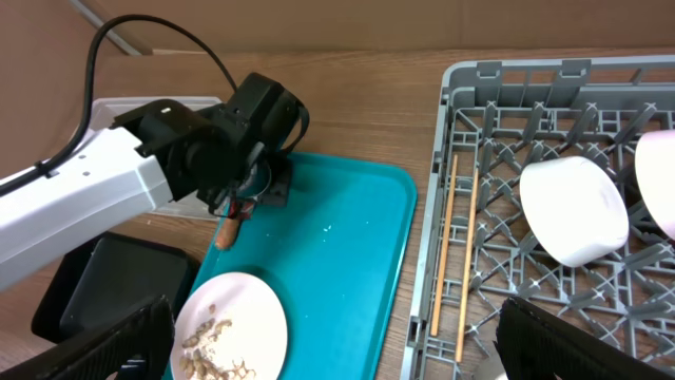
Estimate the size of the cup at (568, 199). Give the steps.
Actual span ≈ 10.3 cm
Edge pixels: (549, 160), (597, 256)
Span in pixels = sqrt((597 - 549)^2 + (256 - 160)^2) = 107 px
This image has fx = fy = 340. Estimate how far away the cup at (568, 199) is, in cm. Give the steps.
Depth = focal length * actual span / span in pixels = 340 * 10.3 / 107 = 32.7 cm
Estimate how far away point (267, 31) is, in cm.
68.1
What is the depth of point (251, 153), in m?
0.343
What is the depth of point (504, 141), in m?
0.481
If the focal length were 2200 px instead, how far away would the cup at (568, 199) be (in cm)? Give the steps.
Depth = focal length * actual span / span in pixels = 2200 * 10.3 / 107 = 211.8 cm
